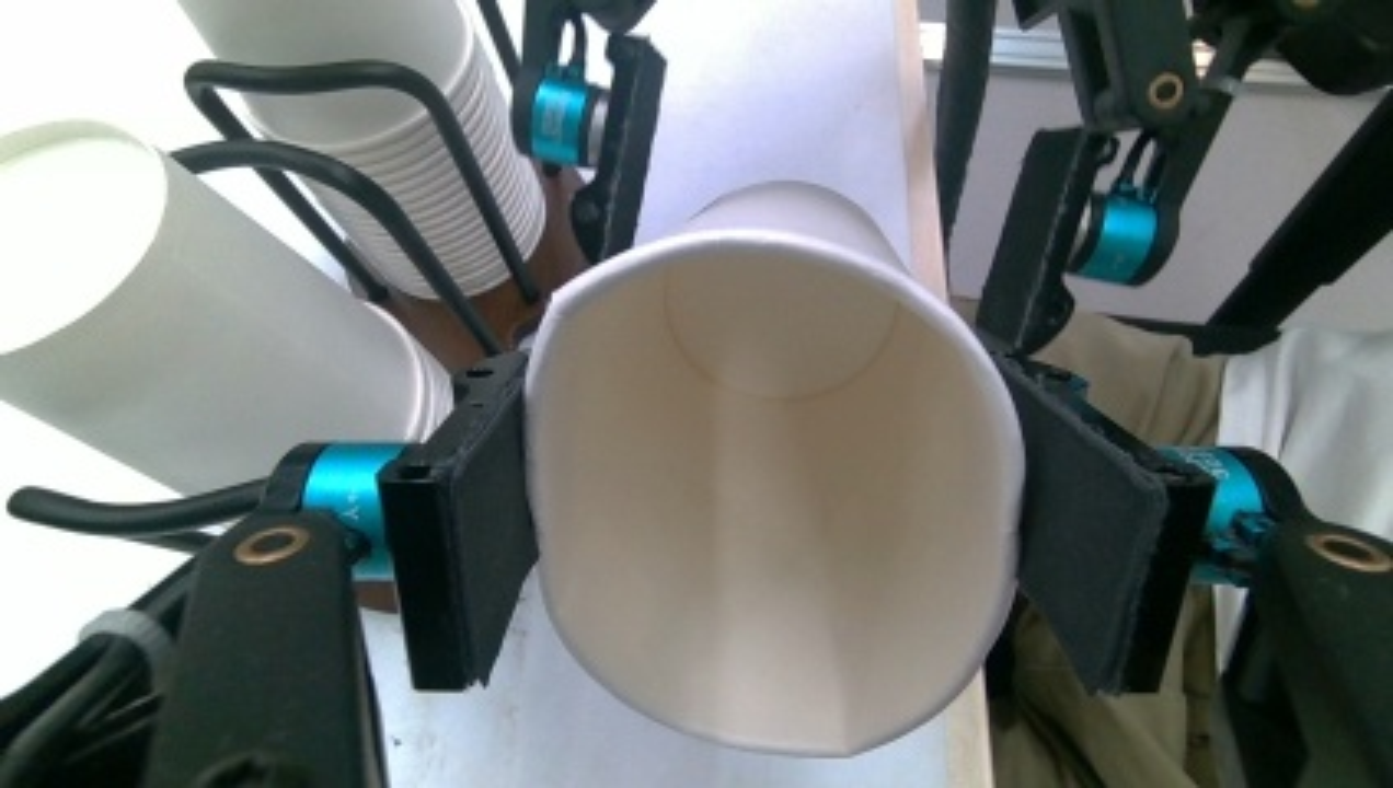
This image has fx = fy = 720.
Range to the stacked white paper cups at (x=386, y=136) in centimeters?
20.6 cm.
